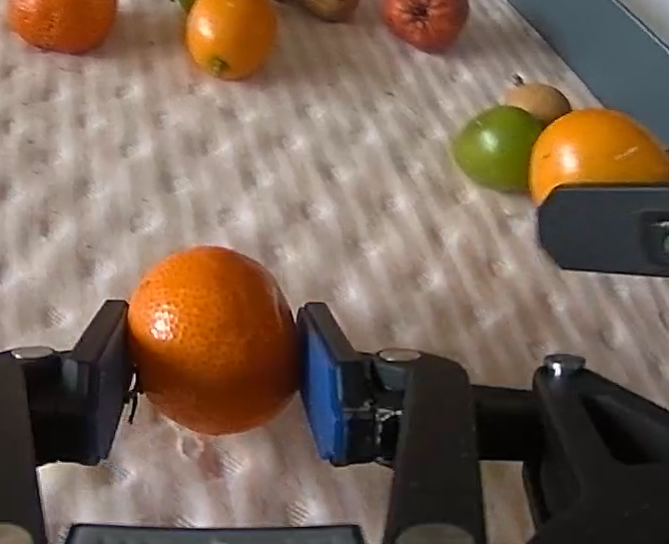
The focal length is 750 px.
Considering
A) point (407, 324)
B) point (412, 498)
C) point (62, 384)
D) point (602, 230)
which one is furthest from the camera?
point (407, 324)

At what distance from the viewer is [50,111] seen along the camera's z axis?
227 mm

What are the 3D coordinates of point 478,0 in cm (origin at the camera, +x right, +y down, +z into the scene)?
(6.8, -12.0, 32.0)

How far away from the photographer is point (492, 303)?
0.687ft

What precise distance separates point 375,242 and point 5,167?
112 millimetres

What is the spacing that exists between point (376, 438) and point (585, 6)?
222 mm

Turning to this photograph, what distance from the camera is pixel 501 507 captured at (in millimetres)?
168

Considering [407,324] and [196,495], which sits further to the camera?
[407,324]

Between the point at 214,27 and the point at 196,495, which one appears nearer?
the point at 196,495

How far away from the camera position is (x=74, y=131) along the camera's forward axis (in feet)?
0.732

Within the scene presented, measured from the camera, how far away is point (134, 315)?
139 mm

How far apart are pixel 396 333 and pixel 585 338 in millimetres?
56

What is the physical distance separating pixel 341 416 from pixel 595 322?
12.5cm

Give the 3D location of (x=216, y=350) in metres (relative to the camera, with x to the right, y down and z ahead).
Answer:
(-0.021, 0.014, 0.134)

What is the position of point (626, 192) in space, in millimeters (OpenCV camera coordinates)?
(60, -14, 145)

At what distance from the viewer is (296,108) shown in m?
0.249

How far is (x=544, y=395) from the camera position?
10.0 cm

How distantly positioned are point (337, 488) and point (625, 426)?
0.293 ft

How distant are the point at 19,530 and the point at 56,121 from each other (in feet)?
0.613

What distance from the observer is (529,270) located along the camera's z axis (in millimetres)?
219

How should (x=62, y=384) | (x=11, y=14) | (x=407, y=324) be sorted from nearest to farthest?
(x=62, y=384) → (x=407, y=324) → (x=11, y=14)

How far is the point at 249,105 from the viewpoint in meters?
0.246
